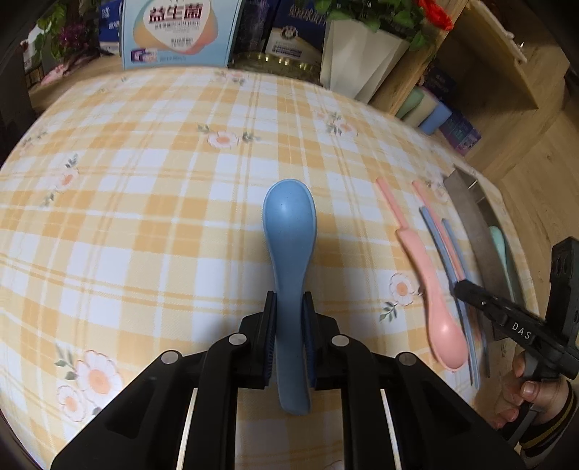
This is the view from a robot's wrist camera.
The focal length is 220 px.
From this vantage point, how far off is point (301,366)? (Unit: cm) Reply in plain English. Maybe 9.9 cm.
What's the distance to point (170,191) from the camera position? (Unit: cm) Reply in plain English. 15.5 cm or so.
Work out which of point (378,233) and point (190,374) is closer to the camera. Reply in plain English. point (190,374)
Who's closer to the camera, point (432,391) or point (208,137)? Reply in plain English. Point (432,391).
